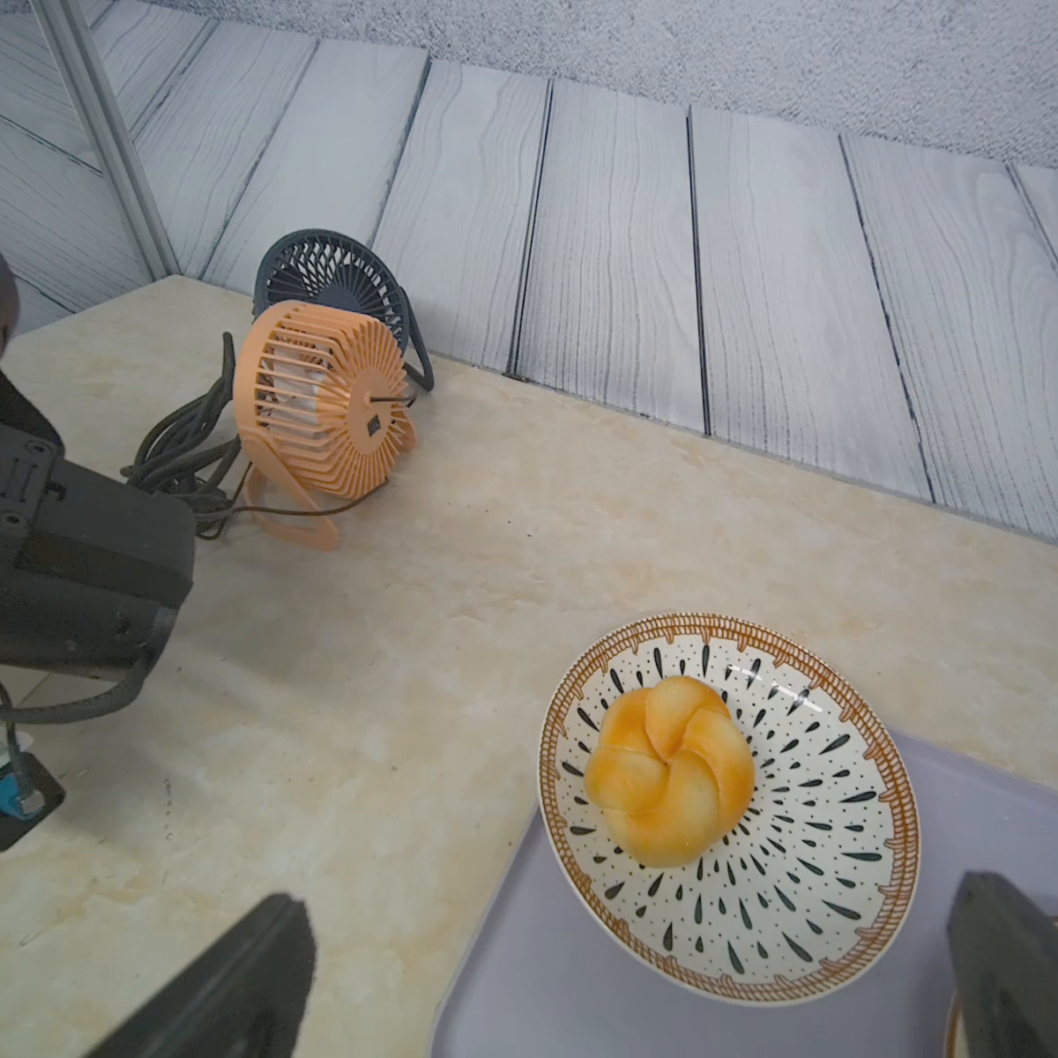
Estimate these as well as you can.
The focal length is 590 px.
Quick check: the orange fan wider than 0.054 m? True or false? true
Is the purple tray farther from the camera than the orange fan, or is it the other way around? the orange fan
